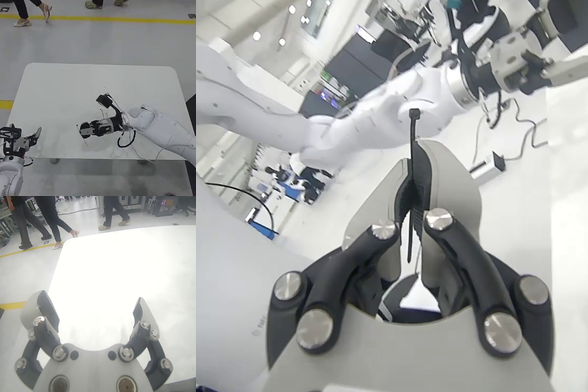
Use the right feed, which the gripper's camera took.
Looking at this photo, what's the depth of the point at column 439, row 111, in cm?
Roughly 35 centimeters from the viewpoint.
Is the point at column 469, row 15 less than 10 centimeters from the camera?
no
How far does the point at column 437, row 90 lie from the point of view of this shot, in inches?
13 inches from the camera.
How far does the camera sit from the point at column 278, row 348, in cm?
7 centimeters.
